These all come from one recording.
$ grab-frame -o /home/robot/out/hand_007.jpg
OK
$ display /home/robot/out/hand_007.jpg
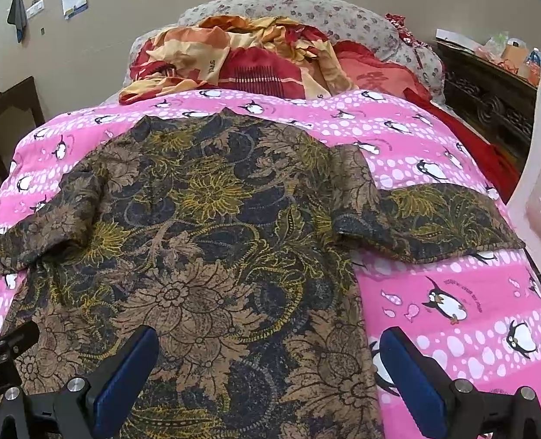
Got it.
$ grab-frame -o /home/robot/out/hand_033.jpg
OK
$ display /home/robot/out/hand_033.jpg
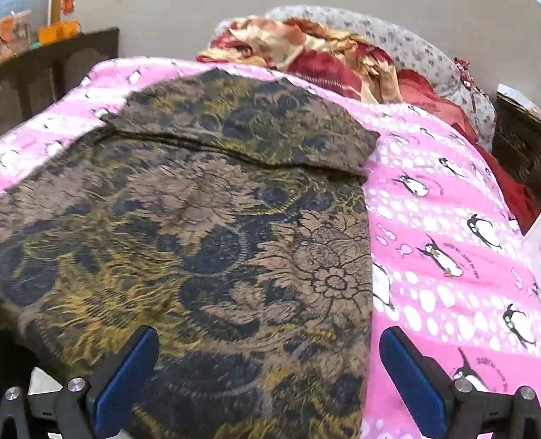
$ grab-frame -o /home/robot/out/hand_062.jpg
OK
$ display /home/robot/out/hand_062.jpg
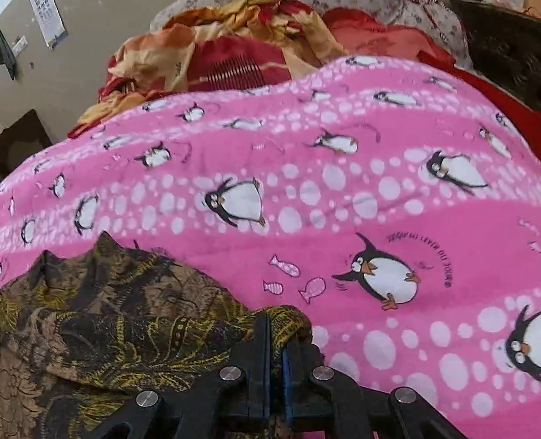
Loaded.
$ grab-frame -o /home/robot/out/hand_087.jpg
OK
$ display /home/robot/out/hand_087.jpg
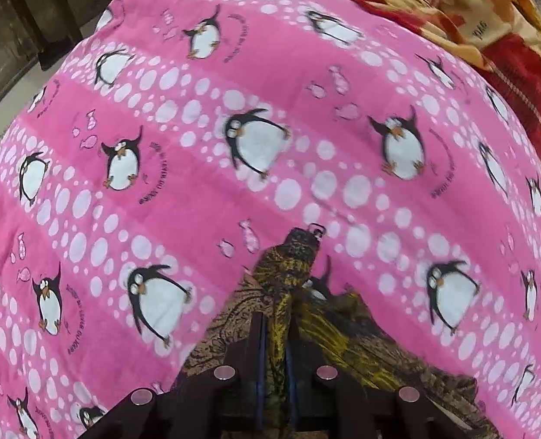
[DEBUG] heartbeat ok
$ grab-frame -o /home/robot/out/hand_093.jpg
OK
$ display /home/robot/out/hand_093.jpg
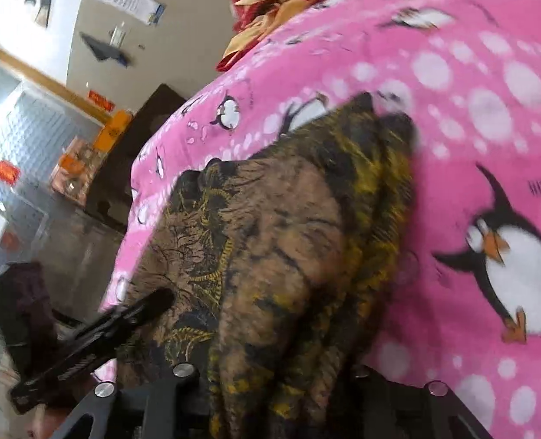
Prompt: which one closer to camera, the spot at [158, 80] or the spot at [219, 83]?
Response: The spot at [219, 83].

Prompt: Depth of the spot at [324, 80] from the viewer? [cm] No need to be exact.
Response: 15 cm.

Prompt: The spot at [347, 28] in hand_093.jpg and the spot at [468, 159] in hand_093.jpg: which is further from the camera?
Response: The spot at [347, 28] in hand_093.jpg.

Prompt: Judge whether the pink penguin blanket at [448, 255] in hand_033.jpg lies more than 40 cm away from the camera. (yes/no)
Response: No.

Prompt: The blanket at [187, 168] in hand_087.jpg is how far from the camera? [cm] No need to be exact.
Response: 21 cm.

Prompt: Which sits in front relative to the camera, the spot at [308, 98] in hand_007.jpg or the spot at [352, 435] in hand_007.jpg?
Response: The spot at [352, 435] in hand_007.jpg.

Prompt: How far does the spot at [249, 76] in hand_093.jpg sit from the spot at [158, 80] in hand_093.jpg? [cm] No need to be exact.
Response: 176 cm.

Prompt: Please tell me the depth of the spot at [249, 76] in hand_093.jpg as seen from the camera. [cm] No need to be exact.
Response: 22 cm.

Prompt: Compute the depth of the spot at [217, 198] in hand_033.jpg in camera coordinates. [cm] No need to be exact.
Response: 25 cm.

